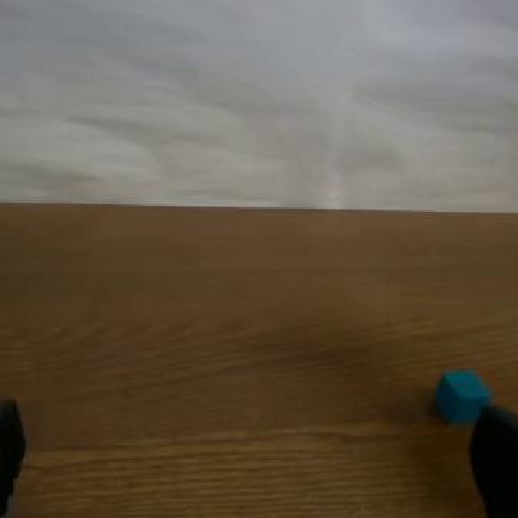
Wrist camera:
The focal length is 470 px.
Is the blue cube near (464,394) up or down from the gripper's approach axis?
Shift down.
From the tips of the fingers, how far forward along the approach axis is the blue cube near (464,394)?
About 19.2 centimetres.
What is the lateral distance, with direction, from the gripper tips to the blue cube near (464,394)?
14.6 centimetres to the right, approximately.
